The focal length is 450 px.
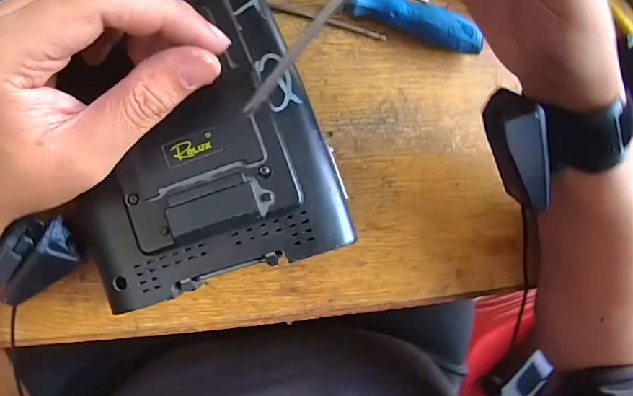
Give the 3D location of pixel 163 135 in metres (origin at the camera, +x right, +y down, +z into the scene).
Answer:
(-0.071, -0.031, 0.203)

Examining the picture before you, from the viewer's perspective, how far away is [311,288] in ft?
0.998

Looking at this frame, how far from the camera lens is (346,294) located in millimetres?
305

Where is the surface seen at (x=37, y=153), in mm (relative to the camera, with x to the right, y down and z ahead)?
(-108, -22, 151)

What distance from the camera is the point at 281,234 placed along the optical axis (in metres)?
0.219

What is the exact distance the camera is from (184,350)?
1.389 ft

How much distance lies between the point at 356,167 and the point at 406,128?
0.048 metres

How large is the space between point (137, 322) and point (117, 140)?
176mm

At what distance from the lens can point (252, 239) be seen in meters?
0.217

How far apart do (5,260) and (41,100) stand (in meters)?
0.114

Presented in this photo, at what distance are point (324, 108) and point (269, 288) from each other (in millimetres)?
130

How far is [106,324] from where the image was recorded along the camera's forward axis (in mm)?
284

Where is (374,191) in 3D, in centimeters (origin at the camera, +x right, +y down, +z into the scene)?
(4.1, -0.6, 31.0)

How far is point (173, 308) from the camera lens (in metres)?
0.291

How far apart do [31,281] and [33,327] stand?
89 mm

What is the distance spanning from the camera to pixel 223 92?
0.680 feet

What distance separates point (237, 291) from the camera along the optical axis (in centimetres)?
29.6
